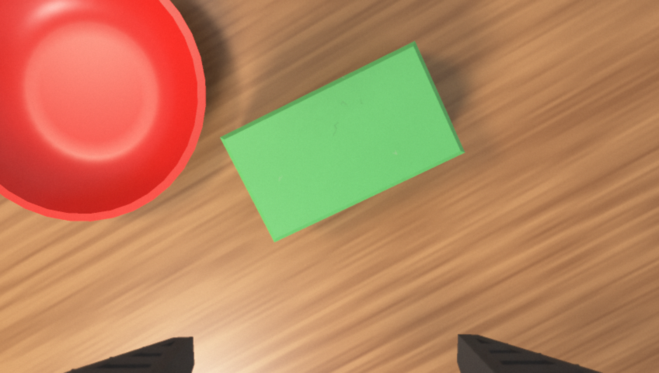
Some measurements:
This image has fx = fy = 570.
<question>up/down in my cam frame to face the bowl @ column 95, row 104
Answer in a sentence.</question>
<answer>In the camera picture, the vertical way to aim at the bowl is up.</answer>
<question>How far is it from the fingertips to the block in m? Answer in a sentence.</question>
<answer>Measured from the fingertips, the block is 0.077 m away.</answer>
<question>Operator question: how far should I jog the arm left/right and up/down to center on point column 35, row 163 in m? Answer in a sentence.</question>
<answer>Before approaching point column 35, row 163, the arm must first move 0.116 m left and 0.031 m up.</answer>
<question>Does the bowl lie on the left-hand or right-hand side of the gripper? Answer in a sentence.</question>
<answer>Relative to my fingers, the bowl is on my left.</answer>
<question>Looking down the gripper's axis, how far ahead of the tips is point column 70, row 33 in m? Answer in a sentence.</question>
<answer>The fingertips would draw even with point column 70, row 33 after a forward move of 0.103 m.</answer>
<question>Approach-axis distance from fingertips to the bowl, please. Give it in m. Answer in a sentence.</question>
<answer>Depth-wise, along the approach, the bowl lies in front of the fingers by 0.103 m.</answer>
